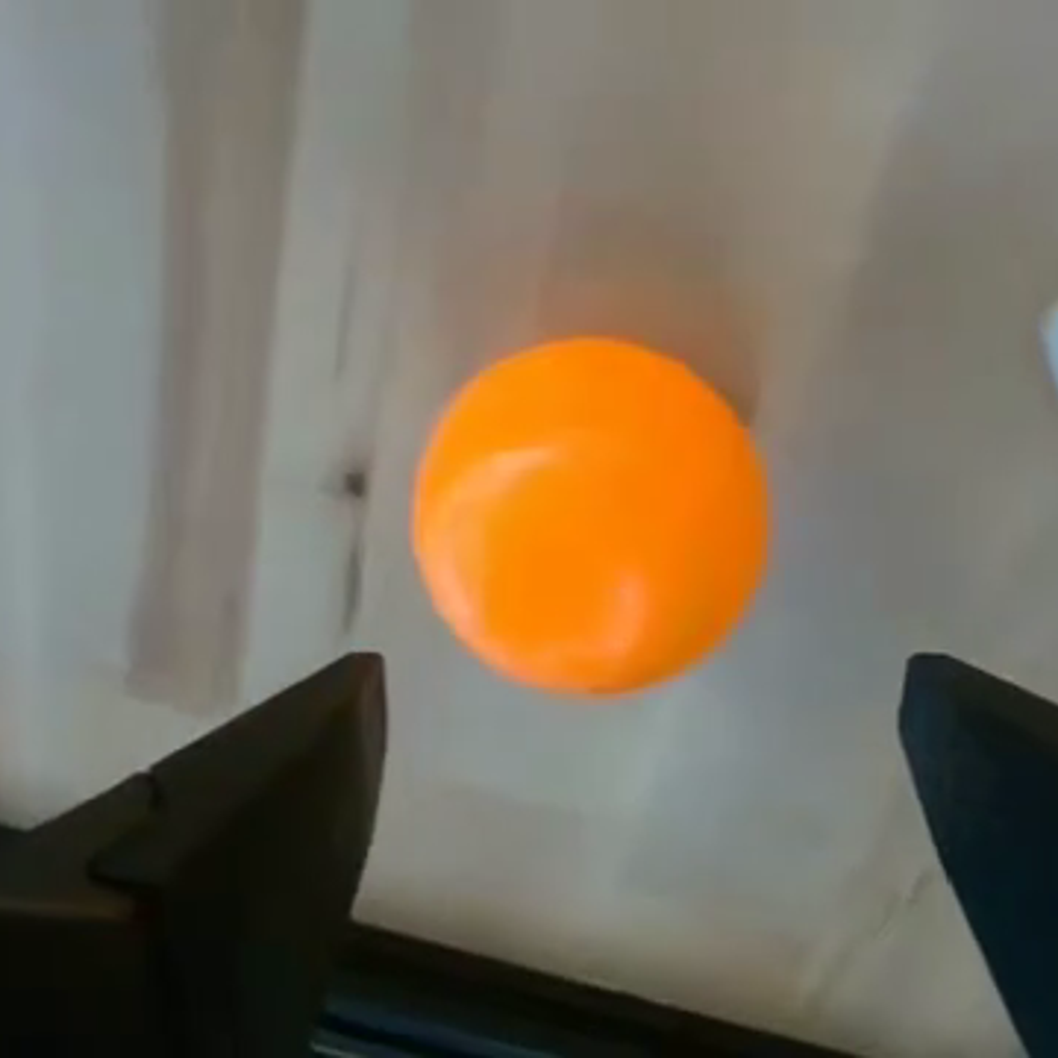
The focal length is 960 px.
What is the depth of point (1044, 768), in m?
0.081
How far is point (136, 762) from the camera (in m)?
0.213
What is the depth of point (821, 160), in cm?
13.8
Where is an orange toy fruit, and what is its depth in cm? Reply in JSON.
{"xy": [589, 530], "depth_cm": 12.4}
